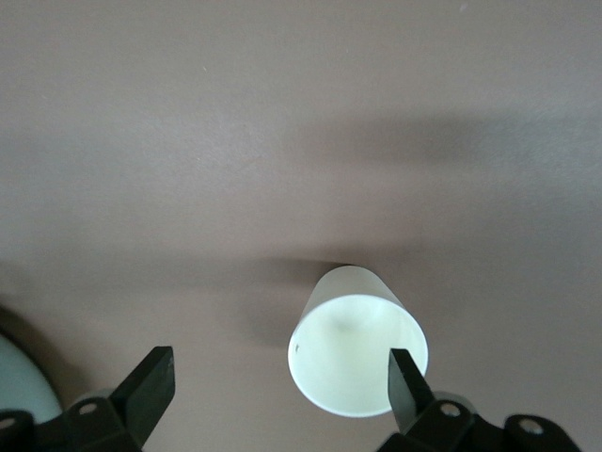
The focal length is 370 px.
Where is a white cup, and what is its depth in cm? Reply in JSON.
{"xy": [354, 319], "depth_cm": 28.4}
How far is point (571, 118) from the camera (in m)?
0.245
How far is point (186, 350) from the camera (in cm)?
30.3
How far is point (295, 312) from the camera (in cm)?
28.9
